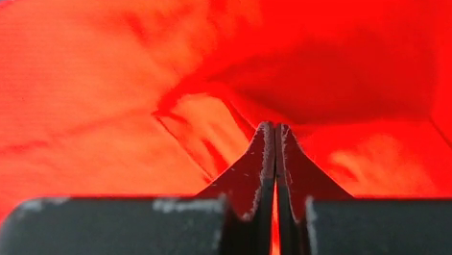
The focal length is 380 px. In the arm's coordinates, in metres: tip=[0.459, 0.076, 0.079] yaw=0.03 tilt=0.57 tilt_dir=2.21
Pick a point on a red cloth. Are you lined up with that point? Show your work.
Red cloth: at (376, 0)
Where the gripper would land: (318, 71)
Offset right in the image ≈ 0.028 m
Offset up in the image ≈ 0.040 m
Image right, in the arm's axes = (cos(yaw), sin(yaw)) = (cos(0.03), sin(0.03)) = (1.000, 0.030)
Image up, in the arm's axes = (-sin(yaw), cos(yaw)) = (-0.030, 1.000)
Move = offset right × image right + offset up × image up = 0.028 × (1.000, 0.030) + 0.040 × (-0.030, 1.000) = (0.027, 0.041) m
Goal = tip + move = (0.459, 0.076) + (0.027, 0.041) = (0.486, 0.117) m
Distance to move = √(0.027² + 0.041²) = 0.049 m
Lined up (within 0.02 m)? 0.049 ≥ 0.02, so no
